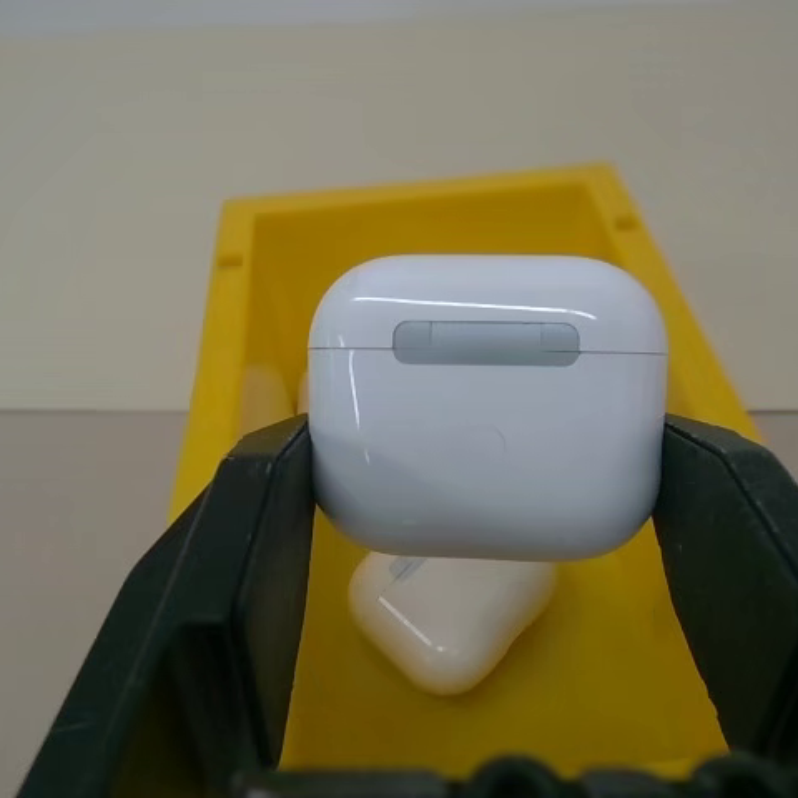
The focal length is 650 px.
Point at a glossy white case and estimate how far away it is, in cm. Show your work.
Location: (446, 458)
Endpoints: (310, 408), (664, 408)
Apparent span = 664 − 310 = 354 px
Physical span ≈ 4.9 cm
Depth = focal length × physical span ÷ apparent span = 650 × 4.9 ÷ 354 = 9.0 cm
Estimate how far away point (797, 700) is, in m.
0.064
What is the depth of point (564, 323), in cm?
8.8
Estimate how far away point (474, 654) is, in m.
0.153
